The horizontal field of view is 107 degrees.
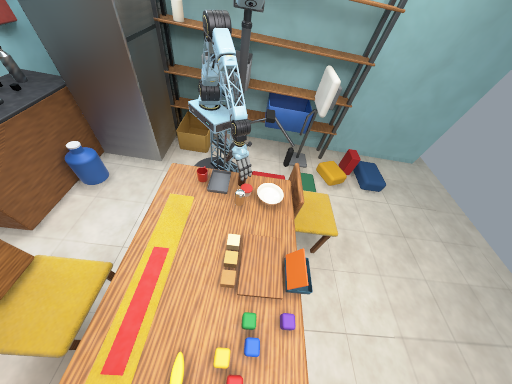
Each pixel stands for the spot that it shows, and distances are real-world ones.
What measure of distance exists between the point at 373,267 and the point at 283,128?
1800mm

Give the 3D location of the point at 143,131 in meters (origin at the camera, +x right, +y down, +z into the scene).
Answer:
(-1.248, -0.671, 2.097)

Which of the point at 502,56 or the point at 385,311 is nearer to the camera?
the point at 385,311

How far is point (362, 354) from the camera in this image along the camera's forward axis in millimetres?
1479

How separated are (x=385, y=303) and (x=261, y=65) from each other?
2872mm

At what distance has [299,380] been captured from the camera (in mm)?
781

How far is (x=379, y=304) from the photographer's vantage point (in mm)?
1736

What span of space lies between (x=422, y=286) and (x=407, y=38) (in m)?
2.619

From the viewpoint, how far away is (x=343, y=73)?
91.71 inches

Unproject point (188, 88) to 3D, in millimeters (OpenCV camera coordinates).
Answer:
(-916, -1405, 2565)

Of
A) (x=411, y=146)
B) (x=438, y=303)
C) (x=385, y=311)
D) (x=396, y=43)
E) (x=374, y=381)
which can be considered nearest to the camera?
(x=374, y=381)

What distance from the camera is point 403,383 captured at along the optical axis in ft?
4.611

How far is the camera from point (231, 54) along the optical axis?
85.7cm

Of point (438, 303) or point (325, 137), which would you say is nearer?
point (438, 303)

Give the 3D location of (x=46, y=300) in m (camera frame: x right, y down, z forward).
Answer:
(-1.129, 0.585, 1.019)

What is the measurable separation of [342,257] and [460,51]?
2637 mm

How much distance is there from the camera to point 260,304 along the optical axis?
3.065 feet

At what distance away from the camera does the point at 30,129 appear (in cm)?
154.1

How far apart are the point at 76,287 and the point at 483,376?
3018 mm

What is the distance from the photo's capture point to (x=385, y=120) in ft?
9.043

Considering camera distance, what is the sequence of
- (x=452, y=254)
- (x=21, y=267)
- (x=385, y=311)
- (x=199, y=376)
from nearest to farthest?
(x=199, y=376), (x=21, y=267), (x=385, y=311), (x=452, y=254)

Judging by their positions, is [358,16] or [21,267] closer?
[21,267]

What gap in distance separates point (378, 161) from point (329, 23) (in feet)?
7.174
